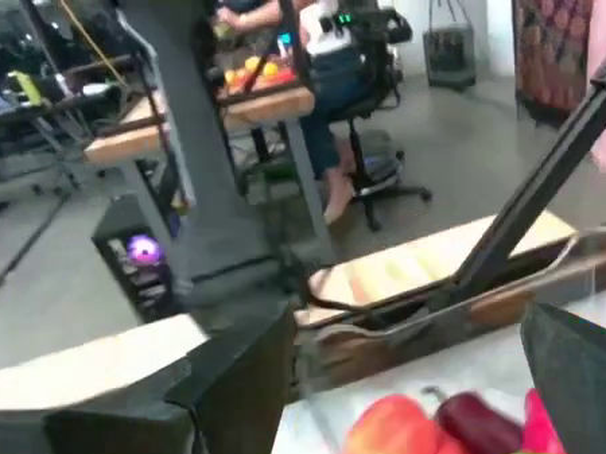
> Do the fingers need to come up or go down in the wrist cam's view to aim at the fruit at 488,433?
Down, in its own frame.
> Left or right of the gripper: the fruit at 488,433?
For the fruit at 488,433, it's right.
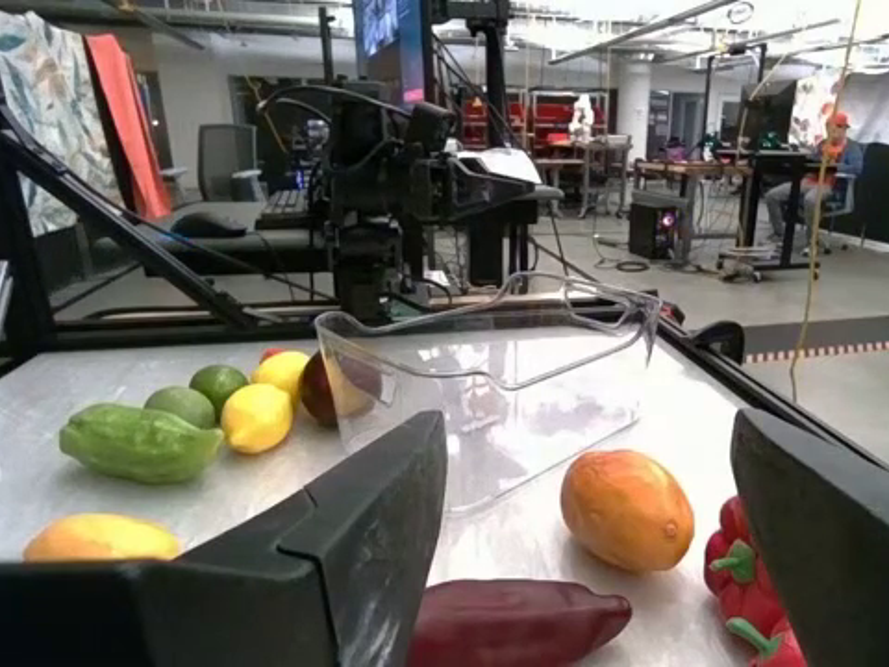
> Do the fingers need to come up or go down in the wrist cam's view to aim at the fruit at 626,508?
Down, in its own frame.
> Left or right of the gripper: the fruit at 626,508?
For the fruit at 626,508, it's right.
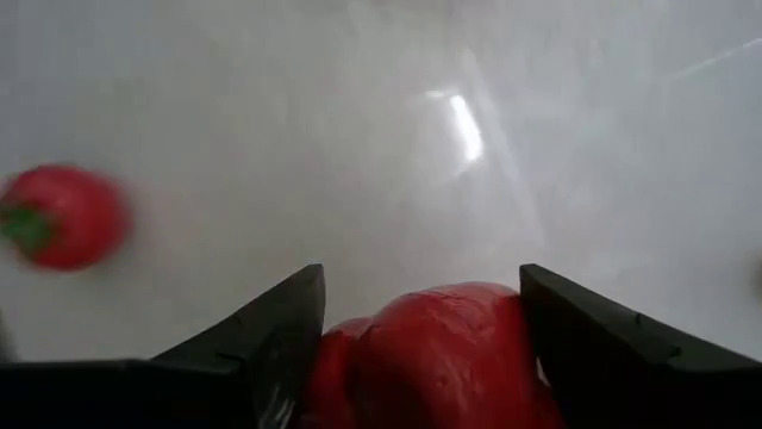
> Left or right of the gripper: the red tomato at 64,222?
For the red tomato at 64,222, it's left.
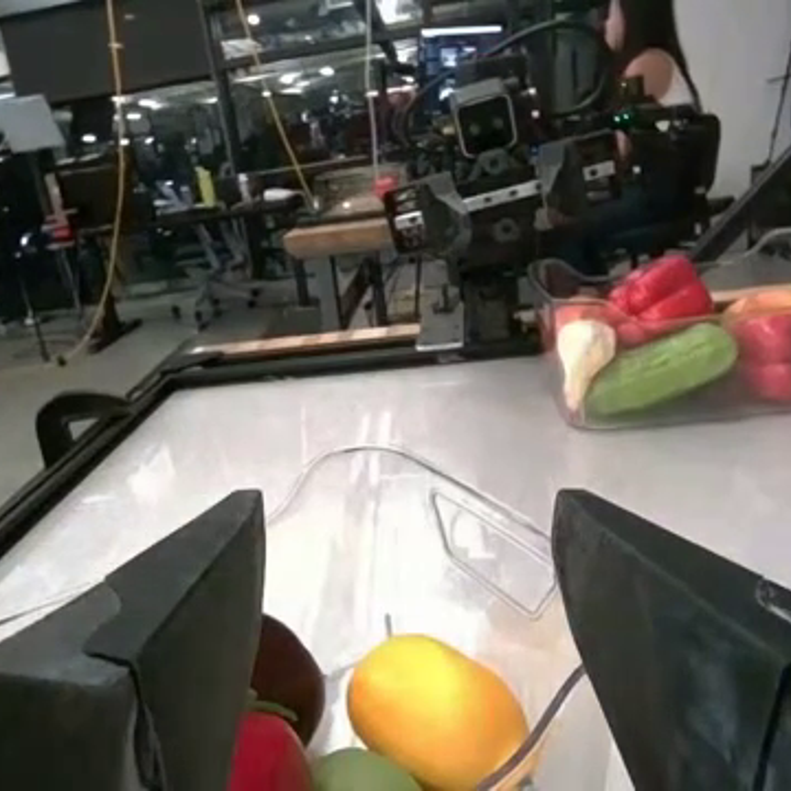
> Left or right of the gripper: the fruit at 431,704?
For the fruit at 431,704, it's right.
